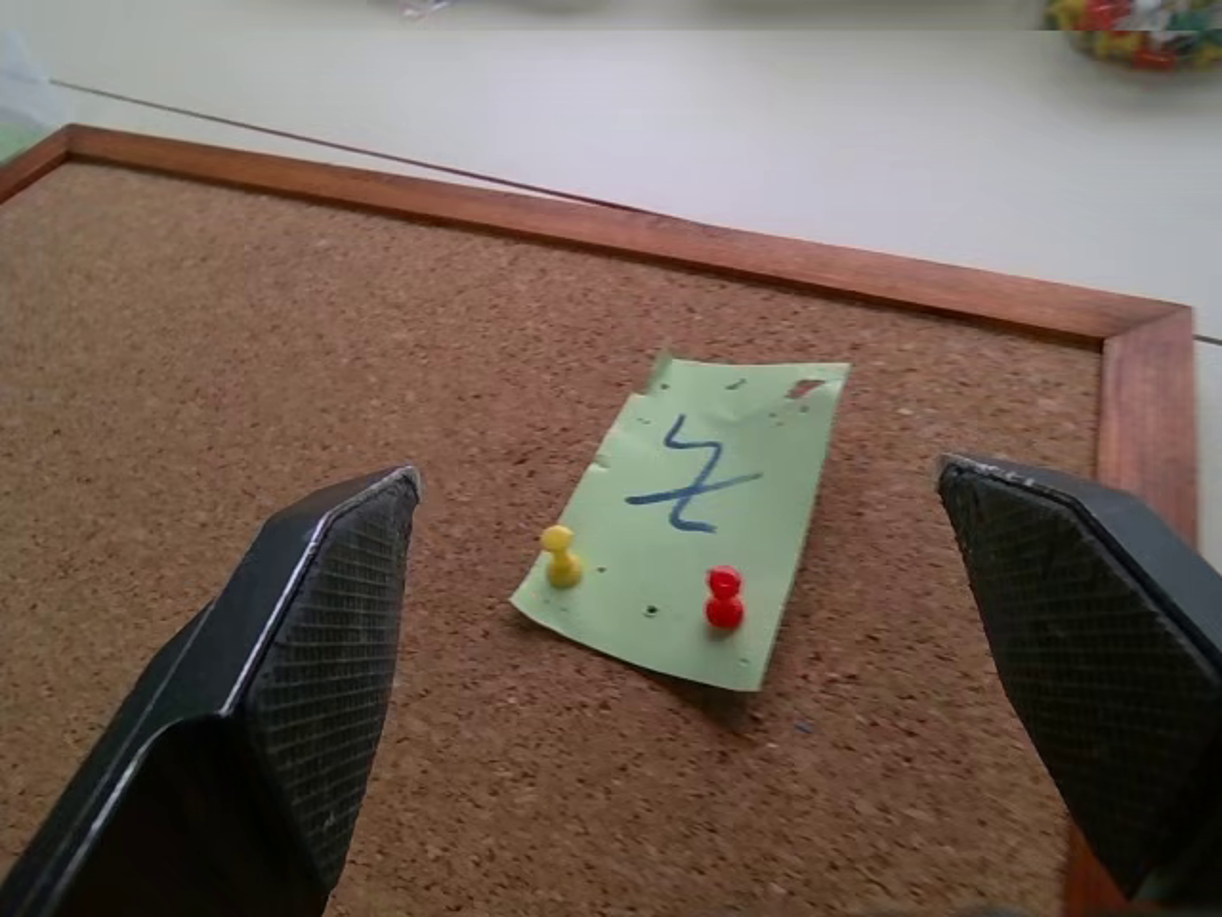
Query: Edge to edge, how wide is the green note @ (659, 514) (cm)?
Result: The green note @ (659, 514): about 4.8 centimeters.
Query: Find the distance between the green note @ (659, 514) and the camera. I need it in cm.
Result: About 15.7 centimeters.
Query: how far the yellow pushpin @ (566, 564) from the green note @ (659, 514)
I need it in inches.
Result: Roughly 0.9 inches.
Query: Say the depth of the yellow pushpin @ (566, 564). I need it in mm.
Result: It's roughly 149 millimeters from the lens.
